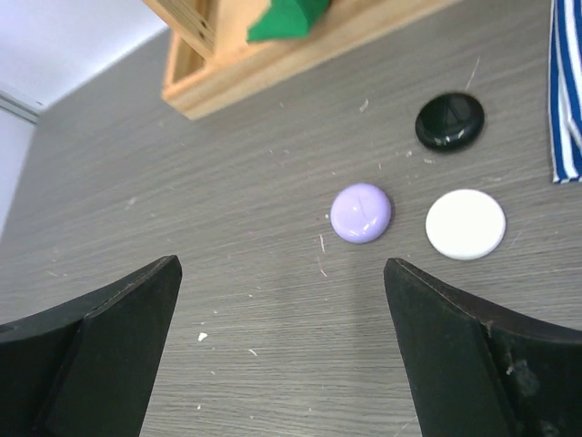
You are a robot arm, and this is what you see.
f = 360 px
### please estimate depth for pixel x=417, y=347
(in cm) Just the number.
11.4

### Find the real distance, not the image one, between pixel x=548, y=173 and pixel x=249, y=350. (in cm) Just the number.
26.8

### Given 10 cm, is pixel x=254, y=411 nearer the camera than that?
no

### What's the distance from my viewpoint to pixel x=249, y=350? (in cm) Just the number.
31.8

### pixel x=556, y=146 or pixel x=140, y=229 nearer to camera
pixel x=556, y=146

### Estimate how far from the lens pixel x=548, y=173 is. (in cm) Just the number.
23.7

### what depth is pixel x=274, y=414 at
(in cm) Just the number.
28.7

